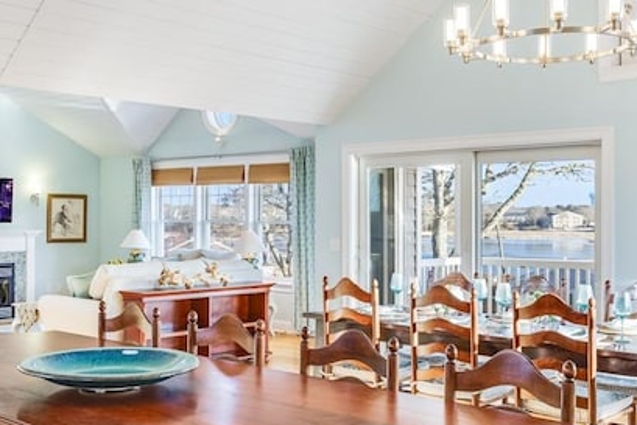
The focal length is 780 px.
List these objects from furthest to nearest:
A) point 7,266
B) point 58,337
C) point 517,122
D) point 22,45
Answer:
point 7,266 → point 517,122 → point 22,45 → point 58,337

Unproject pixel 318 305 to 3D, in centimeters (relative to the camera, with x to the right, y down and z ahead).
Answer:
(0, 103, 863)

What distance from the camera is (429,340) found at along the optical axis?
4.50 metres

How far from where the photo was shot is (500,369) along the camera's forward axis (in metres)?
2.21

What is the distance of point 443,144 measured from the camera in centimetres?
671

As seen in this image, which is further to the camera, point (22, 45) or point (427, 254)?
point (427, 254)

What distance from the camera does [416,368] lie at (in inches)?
168

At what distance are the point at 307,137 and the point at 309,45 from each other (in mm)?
2939

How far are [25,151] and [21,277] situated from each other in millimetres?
1761

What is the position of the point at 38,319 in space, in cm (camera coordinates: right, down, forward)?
(-265, 102, 730)

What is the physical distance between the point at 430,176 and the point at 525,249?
1.10 m

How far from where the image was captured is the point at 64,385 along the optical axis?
215cm

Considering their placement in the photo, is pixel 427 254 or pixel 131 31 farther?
pixel 427 254

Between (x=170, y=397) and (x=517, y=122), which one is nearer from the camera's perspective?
(x=170, y=397)

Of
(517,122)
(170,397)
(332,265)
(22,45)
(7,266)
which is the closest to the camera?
(170,397)

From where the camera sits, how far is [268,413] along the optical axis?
201cm

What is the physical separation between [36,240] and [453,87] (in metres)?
6.88

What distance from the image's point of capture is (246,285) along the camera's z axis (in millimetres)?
7365

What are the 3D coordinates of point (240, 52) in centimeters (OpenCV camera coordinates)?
(-61, -125, 607)

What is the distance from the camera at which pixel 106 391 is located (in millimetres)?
2193

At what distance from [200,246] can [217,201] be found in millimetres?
696

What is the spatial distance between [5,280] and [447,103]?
6.88 meters

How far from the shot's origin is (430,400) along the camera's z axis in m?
2.22
